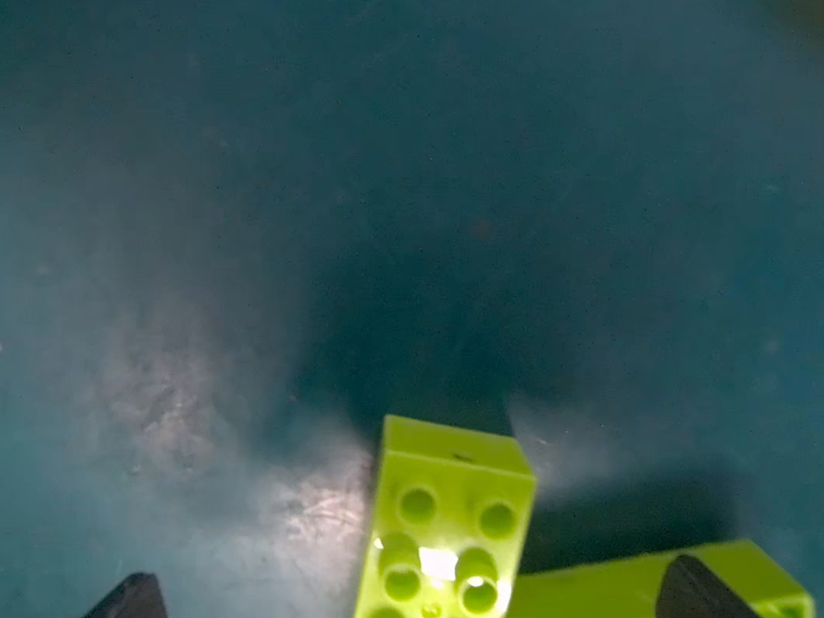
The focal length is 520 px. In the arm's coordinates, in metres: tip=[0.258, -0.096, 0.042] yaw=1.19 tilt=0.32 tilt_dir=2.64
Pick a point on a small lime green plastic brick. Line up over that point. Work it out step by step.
Small lime green plastic brick: at (454, 500)
Spot straight below the gripper: (395, 542)
Error right in the image: about 0.012 m
Error up in the image: about 0.008 m
Image right, in the arm's axes = (cos(yaw), sin(yaw)) = (cos(1.19), sin(1.19)) = (0.372, 0.928)
Image up, in the arm's axes = (-sin(yaw), cos(yaw)) = (-0.928, 0.372)
Move = error right * image right + error up * image up = 0.012 * (0.372, 0.928) + 0.008 * (-0.928, 0.372) = (-0.003, 0.014) m
Goal = tip + move = (0.258, -0.096) + (-0.003, 0.014) = (0.255, -0.082) m
Length of the move = sqrt((-0.003)^2 + 0.014^2) = 0.014 m
Lined up before the move (within 0.02 m)? 0.014 < 0.02, so yes
